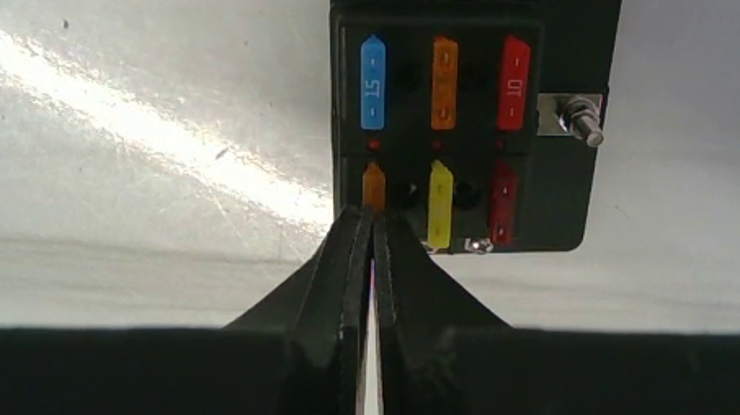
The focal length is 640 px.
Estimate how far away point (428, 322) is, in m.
0.080
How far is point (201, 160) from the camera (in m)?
0.168
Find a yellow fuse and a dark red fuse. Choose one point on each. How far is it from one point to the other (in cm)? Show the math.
Yellow fuse: at (438, 219), depth ~ 15.3 cm
Dark red fuse: at (515, 49), depth ~ 14.0 cm
Gap in the image plane ~ 4.2 cm
Depth gap = 15.3 - 14.0 = 1.3 cm
Straight-line distance = sqrt(gap in the image plane**2 + depth gap**2) = sqrt(4.2**2 + 1.3**2) = 4.4 cm
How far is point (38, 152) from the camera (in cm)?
16.5
